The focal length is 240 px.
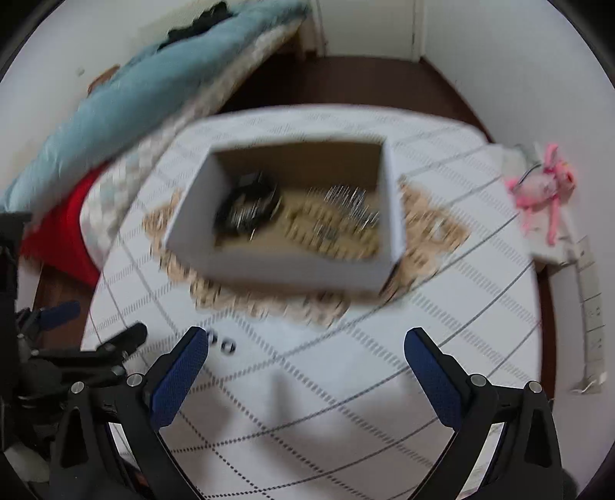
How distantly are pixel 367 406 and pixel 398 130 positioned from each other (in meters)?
0.347

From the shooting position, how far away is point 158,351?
20.3 centimetres

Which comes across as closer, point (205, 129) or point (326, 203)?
point (326, 203)

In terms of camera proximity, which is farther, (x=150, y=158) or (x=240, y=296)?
(x=150, y=158)

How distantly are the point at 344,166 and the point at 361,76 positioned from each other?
63.64 inches

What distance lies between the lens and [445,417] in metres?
0.061

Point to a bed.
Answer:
(127, 104)

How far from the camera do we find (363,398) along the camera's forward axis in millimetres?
166

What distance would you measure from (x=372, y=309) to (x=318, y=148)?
0.510 ft

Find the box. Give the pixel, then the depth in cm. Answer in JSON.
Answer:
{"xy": [292, 265], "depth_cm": 16.6}

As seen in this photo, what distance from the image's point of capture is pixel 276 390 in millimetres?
178

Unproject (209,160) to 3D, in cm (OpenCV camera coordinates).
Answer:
(-9.9, -10.4, 21.4)

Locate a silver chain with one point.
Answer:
(352, 200)

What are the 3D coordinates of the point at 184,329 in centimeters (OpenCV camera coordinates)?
(-12.2, 6.9, 21.0)

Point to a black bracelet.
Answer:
(250, 208)

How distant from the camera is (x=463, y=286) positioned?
0.191m

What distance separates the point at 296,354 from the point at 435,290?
137 millimetres

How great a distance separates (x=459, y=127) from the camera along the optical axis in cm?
28.9

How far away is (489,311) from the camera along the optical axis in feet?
0.576

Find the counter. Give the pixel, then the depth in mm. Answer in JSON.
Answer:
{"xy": [346, 404], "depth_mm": 166}

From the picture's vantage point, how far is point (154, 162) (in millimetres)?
377

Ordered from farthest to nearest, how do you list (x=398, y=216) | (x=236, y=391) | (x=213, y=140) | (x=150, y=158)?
1. (x=150, y=158)
2. (x=213, y=140)
3. (x=236, y=391)
4. (x=398, y=216)
